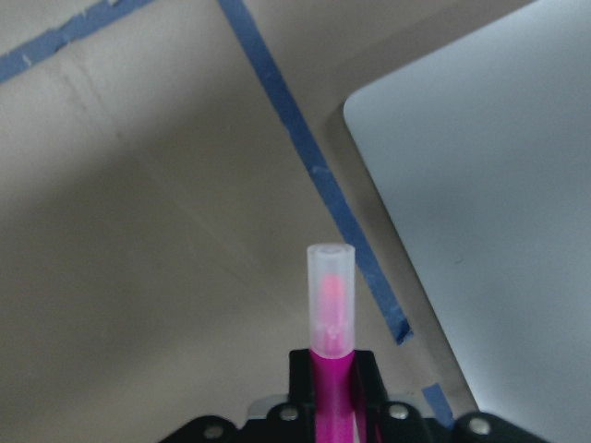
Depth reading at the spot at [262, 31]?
From where the picture was taken, the spot at [262, 31] is about 19.0 centimeters away.
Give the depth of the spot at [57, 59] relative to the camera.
Along the camera's viewing axis, the spot at [57, 59] is 18.9 centimeters out.
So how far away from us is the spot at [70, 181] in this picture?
From the lens, the spot at [70, 181] is about 20.2 centimeters away.
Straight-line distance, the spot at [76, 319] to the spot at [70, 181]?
The distance from the spot at [76, 319] to the spot at [70, 181] is 7.1 centimeters.
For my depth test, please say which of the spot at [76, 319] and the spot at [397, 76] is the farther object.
Comparing how far the spot at [76, 319] and the spot at [397, 76] are from the camera, the farther is the spot at [76, 319].
